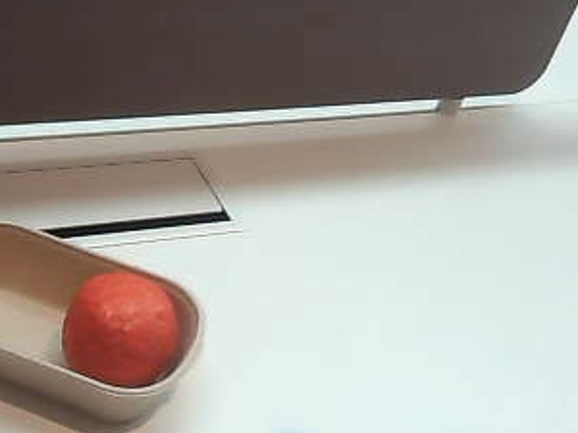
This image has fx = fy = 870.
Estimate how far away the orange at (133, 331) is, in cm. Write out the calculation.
Physical size ~ 7.1 cm
Endpoints: (67, 310), (177, 346)
Size in the image = sqrt((177 - 67)**2 + (346 - 310)**2) = 116 px
Distance from the camera = focal length * physical size / size in the image = 870 * 7.1 / 116 = 53.2 cm
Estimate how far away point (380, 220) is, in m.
0.759
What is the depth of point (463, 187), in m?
0.822
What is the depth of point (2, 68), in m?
0.700
